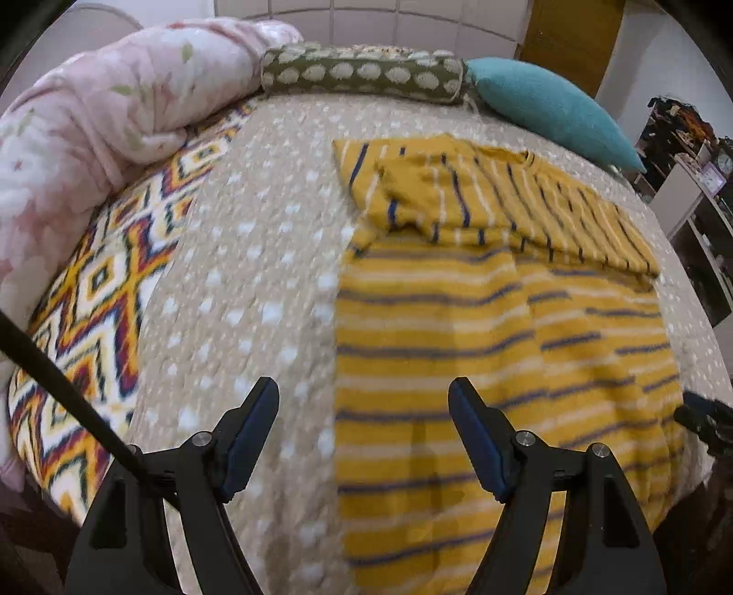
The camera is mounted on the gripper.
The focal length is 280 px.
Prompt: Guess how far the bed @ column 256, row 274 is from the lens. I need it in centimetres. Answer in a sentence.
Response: In this image, the depth of the bed @ column 256, row 274 is roughly 21.0 centimetres.

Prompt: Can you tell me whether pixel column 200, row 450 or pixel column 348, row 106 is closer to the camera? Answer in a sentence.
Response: Of pixel column 200, row 450 and pixel column 348, row 106, the shallower in depth is pixel column 200, row 450.

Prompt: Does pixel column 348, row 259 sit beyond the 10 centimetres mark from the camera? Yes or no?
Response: yes

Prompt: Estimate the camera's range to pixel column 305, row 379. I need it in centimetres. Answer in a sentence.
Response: In camera coordinates, pixel column 305, row 379 has a depth of 16.9 centimetres.

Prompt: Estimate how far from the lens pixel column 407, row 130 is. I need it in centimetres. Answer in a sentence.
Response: From the look of it, pixel column 407, row 130 is 36.2 centimetres from the camera.

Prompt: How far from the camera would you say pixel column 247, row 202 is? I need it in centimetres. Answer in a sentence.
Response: The scene depth at pixel column 247, row 202 is 25.2 centimetres.

